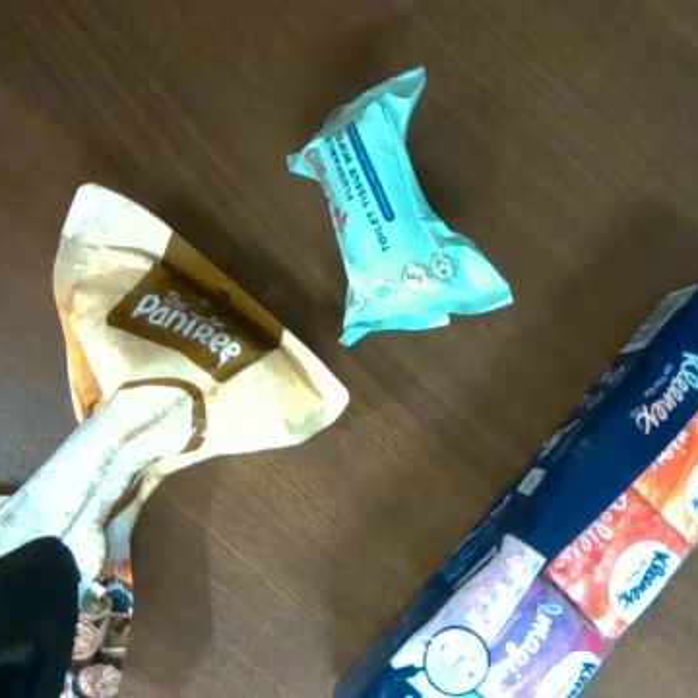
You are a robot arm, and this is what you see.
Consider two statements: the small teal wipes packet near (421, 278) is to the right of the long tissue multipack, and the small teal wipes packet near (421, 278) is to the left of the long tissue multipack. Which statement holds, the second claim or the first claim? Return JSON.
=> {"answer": "the second claim"}
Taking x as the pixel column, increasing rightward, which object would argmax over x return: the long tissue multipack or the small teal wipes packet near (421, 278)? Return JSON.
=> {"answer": "the long tissue multipack"}
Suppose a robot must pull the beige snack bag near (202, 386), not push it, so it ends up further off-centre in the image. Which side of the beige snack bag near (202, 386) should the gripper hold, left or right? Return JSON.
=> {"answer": "left"}
